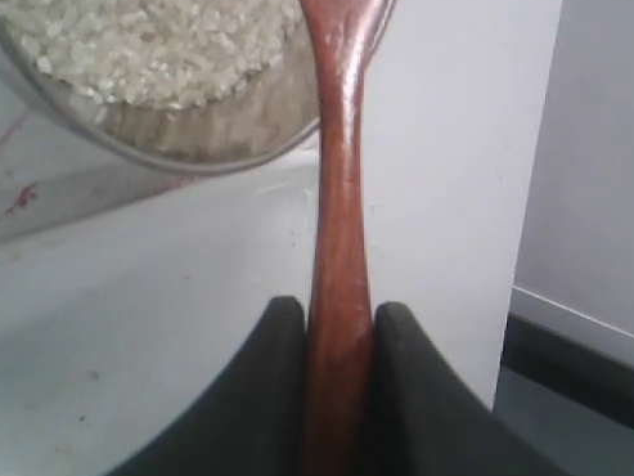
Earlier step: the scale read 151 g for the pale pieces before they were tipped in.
depth check: point (598, 269) vs point (488, 49), which is farther
Use a full sentence.
=> Between point (488, 49) and point (598, 269), the one that lies farther from the camera is point (598, 269).
Give me the range from the camera to point (381, 206). Use a full sentence.
=> The camera's distance to point (381, 206) comes out to 0.362 m.
Which object lies further away from the lens, the wooden spoon at (342, 165) or the bowl at (210, 144)? Use a full sentence.
=> Of the wooden spoon at (342, 165) and the bowl at (210, 144), the one farther from the camera is the bowl.
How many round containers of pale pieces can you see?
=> I can see one.
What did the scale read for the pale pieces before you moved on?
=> 151 g
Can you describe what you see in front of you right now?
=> A reddish-brown wooden utensil runs down the middle of the view, with its lower end between my dark gripper fingers. Behind it at the upper left is a round container holding pale, chunky pieces. The surface around it is whitish, with a few reddish marks on the left.
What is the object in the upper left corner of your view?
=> It is a bowl-like round container filled with pale, chunky pieces.
